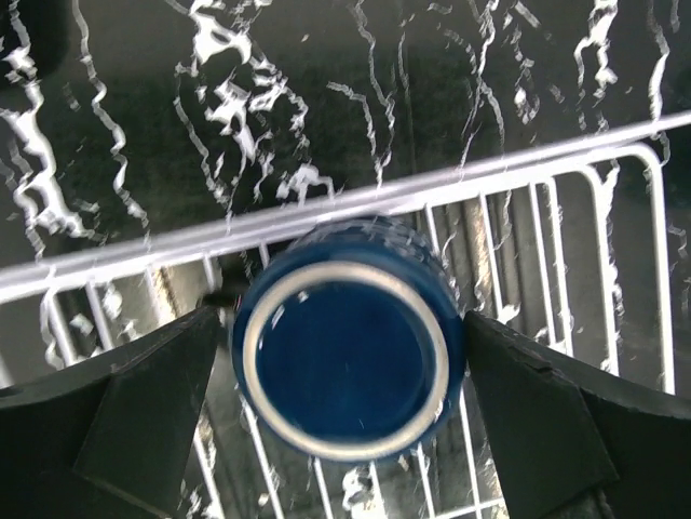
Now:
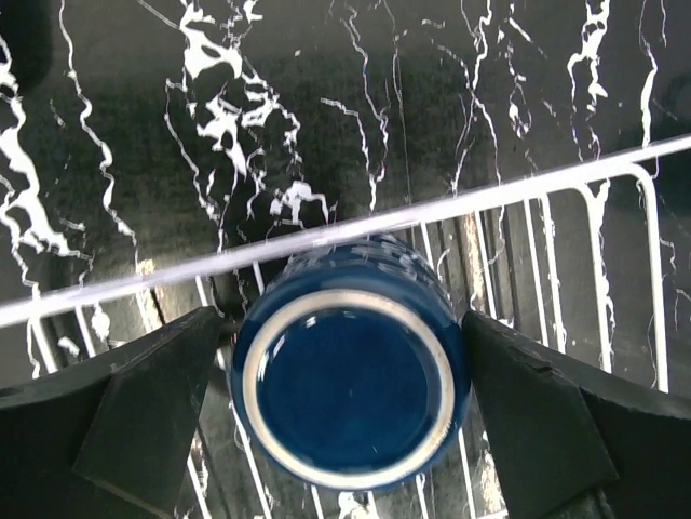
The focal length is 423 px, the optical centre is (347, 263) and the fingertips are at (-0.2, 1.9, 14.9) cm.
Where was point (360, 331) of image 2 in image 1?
[357, 304]
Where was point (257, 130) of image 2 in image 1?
[265, 114]
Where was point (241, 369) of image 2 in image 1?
[243, 339]
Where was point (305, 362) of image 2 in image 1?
[303, 336]
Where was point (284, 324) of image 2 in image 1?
[284, 296]
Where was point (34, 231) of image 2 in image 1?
[49, 212]
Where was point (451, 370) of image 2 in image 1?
[447, 349]
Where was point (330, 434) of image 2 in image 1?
[330, 405]
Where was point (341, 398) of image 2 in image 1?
[338, 371]
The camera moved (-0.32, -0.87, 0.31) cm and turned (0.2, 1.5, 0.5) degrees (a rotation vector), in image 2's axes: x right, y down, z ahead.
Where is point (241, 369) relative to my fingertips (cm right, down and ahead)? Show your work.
In image 1: (243, 339)
Lens distortion: small
Corrected for the turn = (243, 339) rotated by (-0.2, -1.5, -0.5) degrees = (232, 342)
Shift in y = 342 - 369 = -27 px
Pixels from centre = 342 - 263 = 79 px
Depth = (focal length · move down - pixels from centre · move ahead) / shift = (423 · (-0.87) - 79 · 0.31) / (-27) = (-368.01 - 24.49) / (-27) = -392.5 / (-27) = 14.5 cm
Right of the camera = (x - centre x) · depth / focal length = (241 - 347) · 14.5 / 423 = -3.6 cm
Down from the camera = (y - centre y) · depth / focal length = (369 - 263) · 14.5 / 423 = 3.6 cm
From the fingertips = (right, down, depth) - fingertips = (-3.6, 3.6, 14.5) - (-0.2, 1.9, 14.9) = (-3.4, 1.7, -0.4) cm
Is that point where the fingertips would close? maybe
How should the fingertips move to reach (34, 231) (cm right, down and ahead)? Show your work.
In image 1: (49, 212)
Lens distortion: small, but there's too little parallax to triangulate reliably
Depth ≈ 20.5 cm
Right of the camera ≈ -15.4 cm
Down from the camera ≈ -1.6 cm
From the fingertips = (right, down, depth) - fingertips = (-15.4, -1.6, 20.5) - (-0.2, 1.9, 14.9) = (-15.2, -3.5, 5.6) cm
Is that point where the fingertips would close? no
